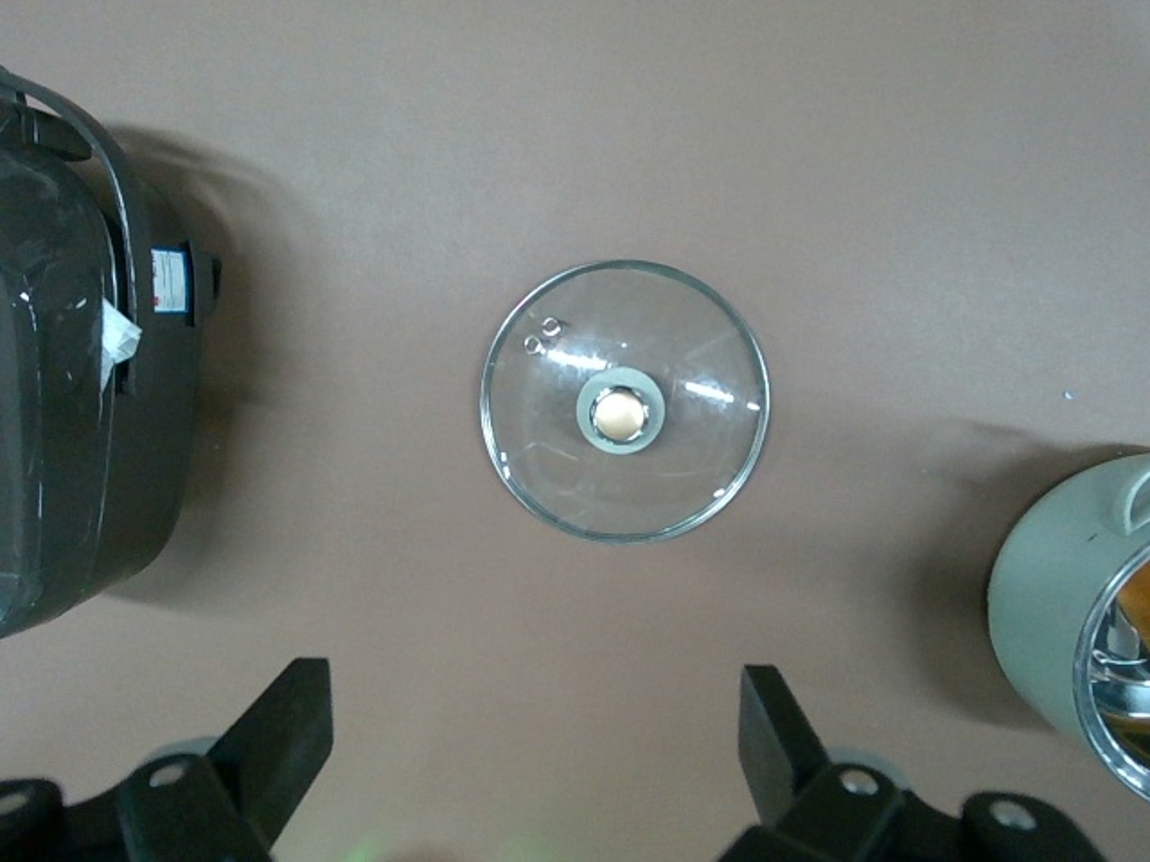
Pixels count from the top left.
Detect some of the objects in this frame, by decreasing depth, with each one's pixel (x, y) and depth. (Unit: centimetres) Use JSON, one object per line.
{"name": "glass pot lid", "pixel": [624, 401], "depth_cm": 53.2}
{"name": "light green pot", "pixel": [1059, 634], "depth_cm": 48.3}

